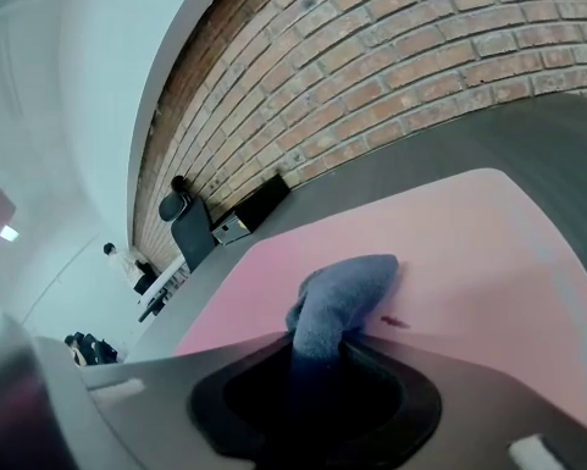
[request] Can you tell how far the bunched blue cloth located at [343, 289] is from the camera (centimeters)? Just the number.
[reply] 10.3
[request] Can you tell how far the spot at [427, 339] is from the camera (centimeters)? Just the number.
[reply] 7.9
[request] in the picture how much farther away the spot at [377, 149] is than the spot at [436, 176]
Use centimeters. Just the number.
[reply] 25.2
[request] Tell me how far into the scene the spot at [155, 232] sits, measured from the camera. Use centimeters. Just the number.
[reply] 186.9
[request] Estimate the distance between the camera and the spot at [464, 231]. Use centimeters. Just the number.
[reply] 11.2
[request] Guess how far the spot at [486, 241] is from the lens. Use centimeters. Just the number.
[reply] 9.2
